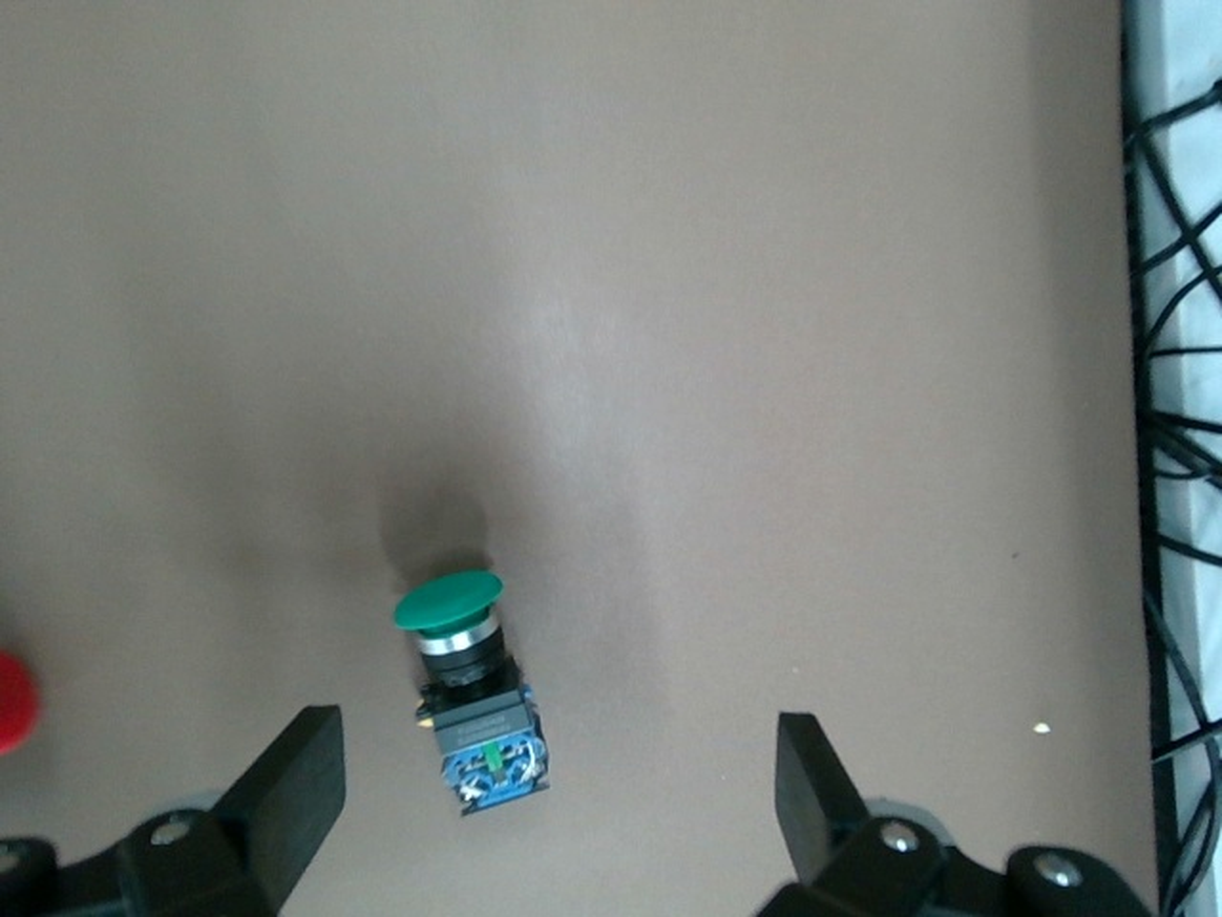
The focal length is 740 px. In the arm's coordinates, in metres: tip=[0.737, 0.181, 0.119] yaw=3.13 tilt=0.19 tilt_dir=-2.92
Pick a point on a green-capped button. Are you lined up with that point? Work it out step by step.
Green-capped button: pixel (451, 602)
Spot straight below the gripper: (524, 595)
Gap right in the image ≈ -0.027 m
Gap up in the image ≈ 0.006 m
Image right, in the arm's axes = (cos(yaw), sin(yaw)) = (cos(3.13), sin(3.13)) = (-1.000, 0.012)
Image up, in the arm's axes = (-sin(yaw), cos(yaw)) = (-0.012, -1.000)
Move = gap right * image right + gap up * image up = -0.027 * (-1.000, 0.012) + 0.006 * (-0.012, -1.000) = (0.027, -0.006) m
Goal = tip + move = (0.737, 0.181) + (0.027, -0.006) = (0.764, 0.175) m
Distance to move = sqrt(0.027^2 + (-0.006)^2) = 0.028 m
Lined up (within 0.02 m)? 0.028 >= 0.02, so no
